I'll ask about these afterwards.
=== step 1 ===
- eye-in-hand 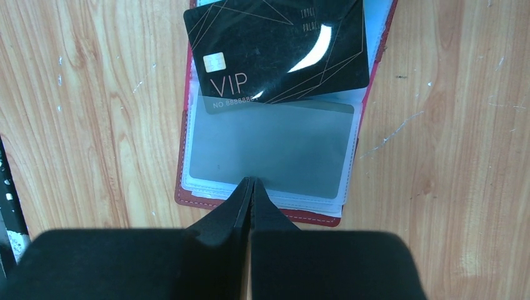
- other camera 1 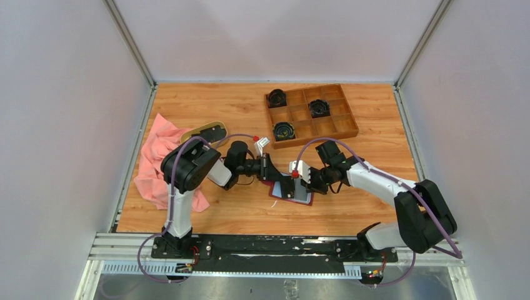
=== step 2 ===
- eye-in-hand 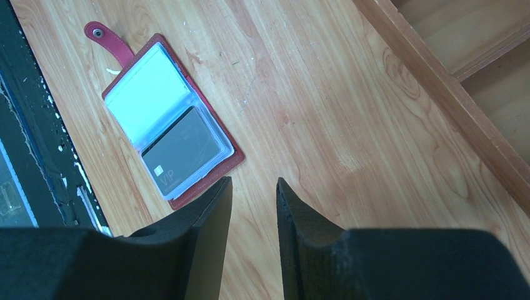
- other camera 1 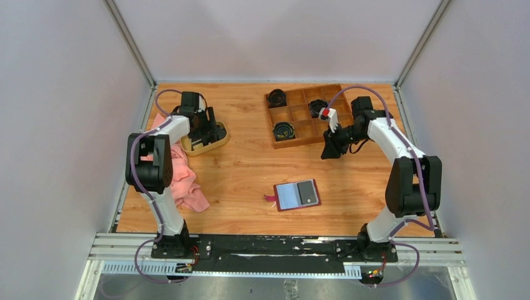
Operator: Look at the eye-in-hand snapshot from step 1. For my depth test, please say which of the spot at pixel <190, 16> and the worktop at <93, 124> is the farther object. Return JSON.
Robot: {"value": "worktop at <93, 124>"}
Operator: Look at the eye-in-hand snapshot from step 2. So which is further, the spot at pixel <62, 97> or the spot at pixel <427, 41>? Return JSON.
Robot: {"value": "spot at pixel <62, 97>"}
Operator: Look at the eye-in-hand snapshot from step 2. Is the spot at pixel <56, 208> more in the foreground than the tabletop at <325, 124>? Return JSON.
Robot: {"value": false}
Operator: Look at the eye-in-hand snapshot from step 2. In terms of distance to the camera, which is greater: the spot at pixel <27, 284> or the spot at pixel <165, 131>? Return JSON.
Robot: {"value": "spot at pixel <165, 131>"}
